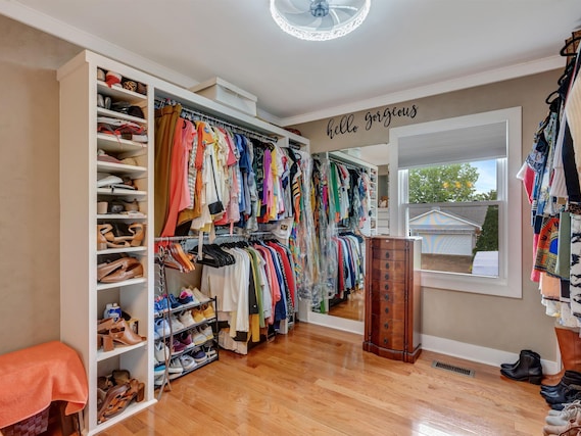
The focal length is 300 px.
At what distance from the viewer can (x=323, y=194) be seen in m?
3.42

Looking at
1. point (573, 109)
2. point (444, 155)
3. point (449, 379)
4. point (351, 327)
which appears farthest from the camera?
point (351, 327)

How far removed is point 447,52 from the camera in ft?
7.14

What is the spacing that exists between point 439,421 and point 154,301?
2.01 metres

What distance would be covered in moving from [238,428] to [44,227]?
168cm

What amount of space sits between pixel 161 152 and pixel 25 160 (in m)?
0.74

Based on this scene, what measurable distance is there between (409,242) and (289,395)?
150 centimetres

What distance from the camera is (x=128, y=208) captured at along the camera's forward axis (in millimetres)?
2051

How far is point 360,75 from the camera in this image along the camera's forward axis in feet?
8.34

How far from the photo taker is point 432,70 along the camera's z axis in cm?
245

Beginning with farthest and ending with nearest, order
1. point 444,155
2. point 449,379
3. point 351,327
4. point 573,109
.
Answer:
point 351,327, point 444,155, point 449,379, point 573,109

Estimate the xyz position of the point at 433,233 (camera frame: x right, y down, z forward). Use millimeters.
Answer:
(1358, 144, 2800)

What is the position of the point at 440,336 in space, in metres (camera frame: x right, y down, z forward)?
(1.37, 1.08, 2.69)

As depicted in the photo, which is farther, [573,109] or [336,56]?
[336,56]

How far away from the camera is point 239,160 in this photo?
2.55 meters

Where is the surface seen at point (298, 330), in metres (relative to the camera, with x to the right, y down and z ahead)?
(0.10, 1.22, 3.28)

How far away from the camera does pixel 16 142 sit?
1.82 m

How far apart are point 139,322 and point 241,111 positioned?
6.04ft

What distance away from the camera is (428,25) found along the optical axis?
1.87 metres

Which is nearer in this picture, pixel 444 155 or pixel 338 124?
pixel 444 155

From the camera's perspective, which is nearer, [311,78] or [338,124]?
[311,78]

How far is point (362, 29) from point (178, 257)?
6.56ft

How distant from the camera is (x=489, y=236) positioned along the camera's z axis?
2.51 meters
